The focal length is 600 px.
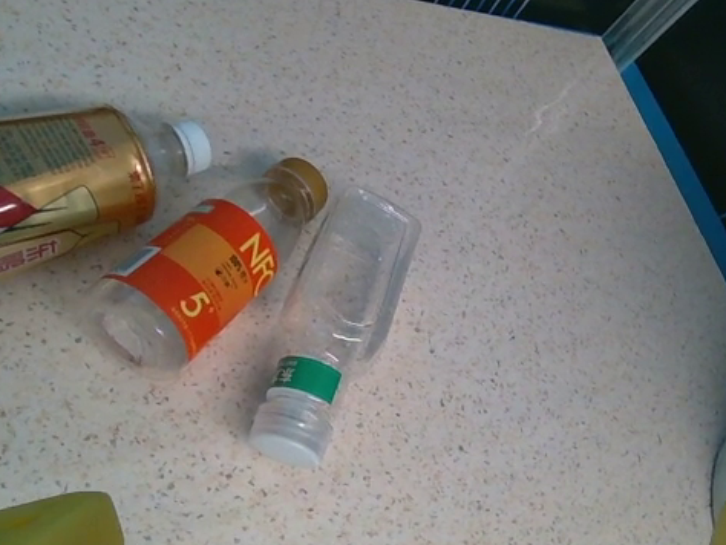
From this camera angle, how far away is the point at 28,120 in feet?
0.963

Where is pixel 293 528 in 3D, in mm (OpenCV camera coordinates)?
(-37, 137, 314)

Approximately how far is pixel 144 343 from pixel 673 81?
688 mm

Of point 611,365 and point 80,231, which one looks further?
point 611,365

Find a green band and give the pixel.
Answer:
(307, 378)

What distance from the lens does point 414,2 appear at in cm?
58.1

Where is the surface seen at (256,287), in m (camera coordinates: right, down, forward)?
(-0.057, 0.008, 0.325)

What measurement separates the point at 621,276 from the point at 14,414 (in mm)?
469

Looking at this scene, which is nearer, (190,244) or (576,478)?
(190,244)

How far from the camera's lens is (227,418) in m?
0.329

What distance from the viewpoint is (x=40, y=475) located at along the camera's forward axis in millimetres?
282

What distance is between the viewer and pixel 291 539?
1.022ft

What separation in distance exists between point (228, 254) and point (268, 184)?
0.066 meters

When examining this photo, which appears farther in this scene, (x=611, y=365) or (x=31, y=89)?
(x=611, y=365)

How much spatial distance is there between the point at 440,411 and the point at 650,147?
441 millimetres

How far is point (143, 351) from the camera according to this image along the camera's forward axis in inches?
11.88

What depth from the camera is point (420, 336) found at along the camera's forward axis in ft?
1.333

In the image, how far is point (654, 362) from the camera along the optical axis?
0.493 metres
